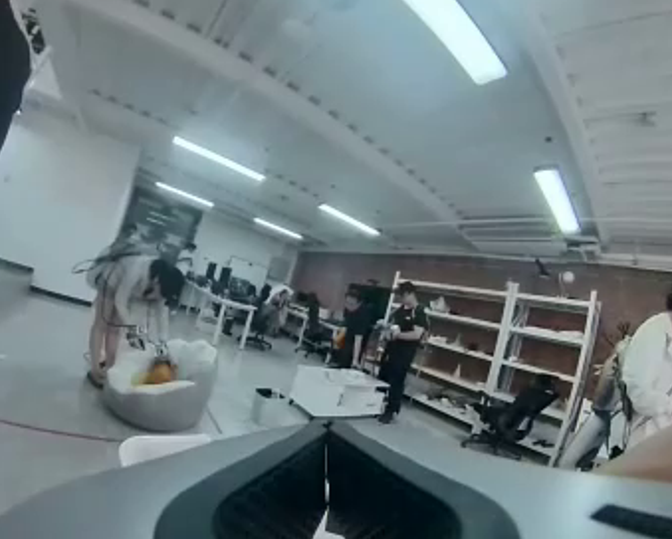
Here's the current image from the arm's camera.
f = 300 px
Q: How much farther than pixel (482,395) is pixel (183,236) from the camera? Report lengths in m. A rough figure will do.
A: roughly 2.2 m
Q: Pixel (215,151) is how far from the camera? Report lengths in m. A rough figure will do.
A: roughly 3.4 m
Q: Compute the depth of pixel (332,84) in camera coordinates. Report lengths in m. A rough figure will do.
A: roughly 2.4 m
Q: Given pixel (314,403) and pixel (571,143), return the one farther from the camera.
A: pixel (314,403)
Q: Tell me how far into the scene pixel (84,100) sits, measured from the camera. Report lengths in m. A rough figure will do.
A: roughly 2.9 m
